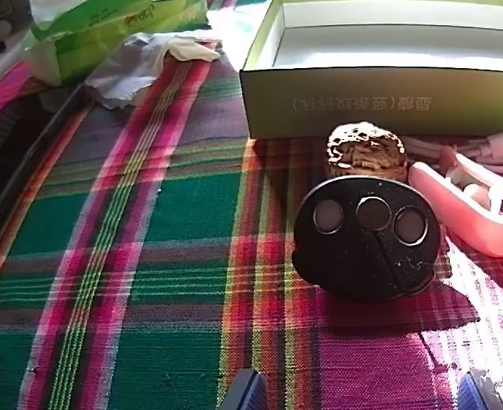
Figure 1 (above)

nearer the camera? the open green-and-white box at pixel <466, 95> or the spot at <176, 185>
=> The open green-and-white box at pixel <466, 95>
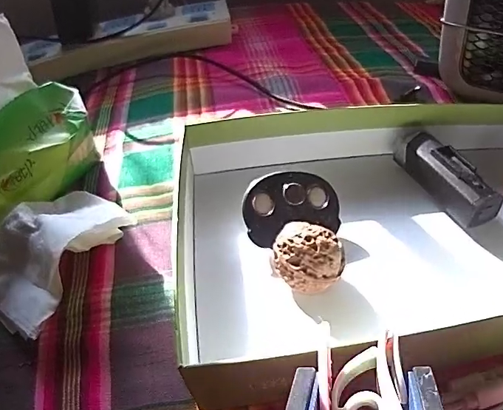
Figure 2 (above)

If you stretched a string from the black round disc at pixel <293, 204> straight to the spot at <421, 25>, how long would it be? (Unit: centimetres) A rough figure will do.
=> About 36 cm
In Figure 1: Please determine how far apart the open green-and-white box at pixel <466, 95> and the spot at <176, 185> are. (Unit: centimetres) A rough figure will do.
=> About 13 cm
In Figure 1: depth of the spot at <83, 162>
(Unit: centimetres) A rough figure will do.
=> About 23 cm
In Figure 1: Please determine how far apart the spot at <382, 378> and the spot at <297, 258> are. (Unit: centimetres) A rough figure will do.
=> About 4 cm
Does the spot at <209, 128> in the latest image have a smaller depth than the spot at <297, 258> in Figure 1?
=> No
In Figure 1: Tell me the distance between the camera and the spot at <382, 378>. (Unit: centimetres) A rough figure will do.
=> About 12 cm
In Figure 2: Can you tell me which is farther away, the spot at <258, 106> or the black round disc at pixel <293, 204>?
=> The spot at <258, 106>
